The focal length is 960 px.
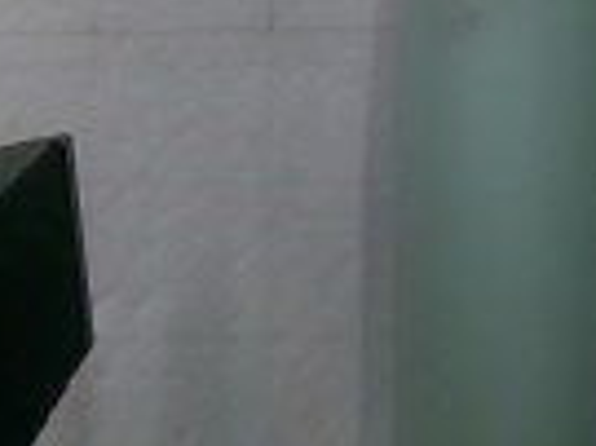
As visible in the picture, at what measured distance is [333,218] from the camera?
0.399ft

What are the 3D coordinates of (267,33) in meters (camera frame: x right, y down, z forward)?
(-0.004, -0.025, 0.124)

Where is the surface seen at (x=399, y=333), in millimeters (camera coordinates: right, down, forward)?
(11, 12, 106)

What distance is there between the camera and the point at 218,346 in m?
0.123

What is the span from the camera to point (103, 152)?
125 millimetres

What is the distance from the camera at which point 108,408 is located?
0.406ft

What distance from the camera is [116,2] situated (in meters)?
0.126

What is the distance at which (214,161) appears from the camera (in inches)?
4.87

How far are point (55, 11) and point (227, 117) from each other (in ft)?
0.088

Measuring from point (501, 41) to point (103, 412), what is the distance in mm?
67

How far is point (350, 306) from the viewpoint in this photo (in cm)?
12.1

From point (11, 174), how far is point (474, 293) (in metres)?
0.046

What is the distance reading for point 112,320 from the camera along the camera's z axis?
0.124 metres

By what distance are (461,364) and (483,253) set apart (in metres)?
0.011

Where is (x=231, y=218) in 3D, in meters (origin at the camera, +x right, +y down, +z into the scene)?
(-0.008, -0.001, 0.123)

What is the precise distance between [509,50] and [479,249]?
2.1 centimetres

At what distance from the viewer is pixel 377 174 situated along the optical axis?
121 millimetres

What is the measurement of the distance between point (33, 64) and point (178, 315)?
0.038 metres
